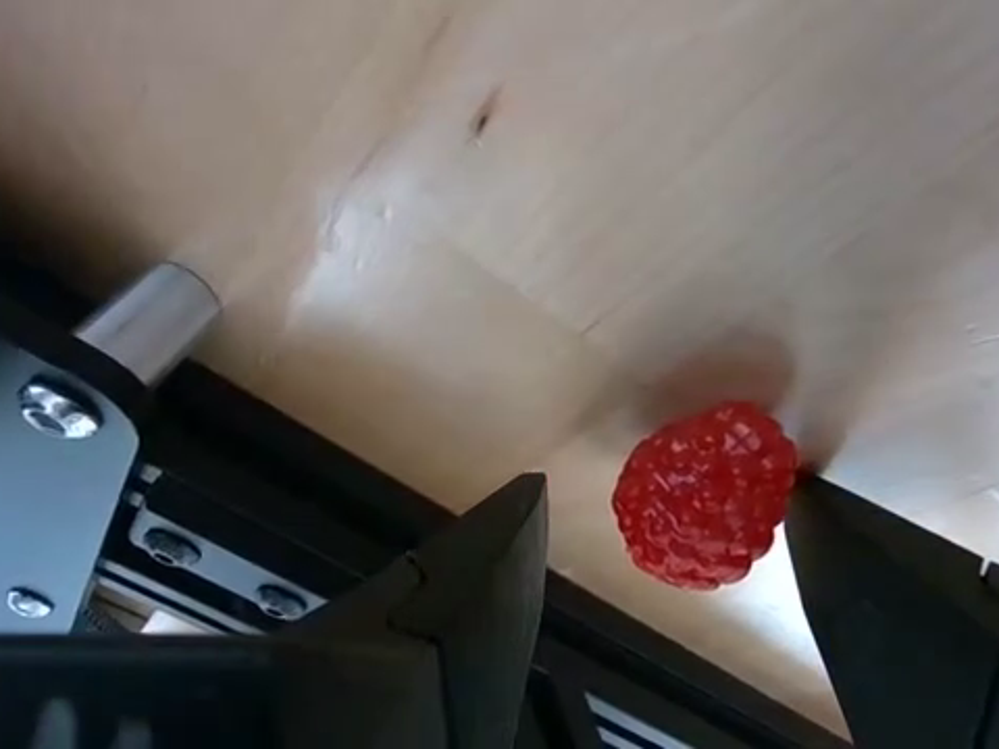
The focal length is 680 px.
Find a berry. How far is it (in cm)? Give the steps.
Location: (781, 483)
Edge pixels: (666, 581), (741, 401)
Size in the image = √((741 - 666)² + (581 - 401)²) = 195 px
Physical size ≈ 2.9 cm
Depth = focal length × physical size / size in the image = 680 × 2.9 / 195 = 10.1 cm
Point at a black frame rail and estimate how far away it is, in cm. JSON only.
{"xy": [315, 460], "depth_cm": 11.7}
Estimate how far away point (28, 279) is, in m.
0.100
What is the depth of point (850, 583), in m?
0.084
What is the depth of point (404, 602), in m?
0.065
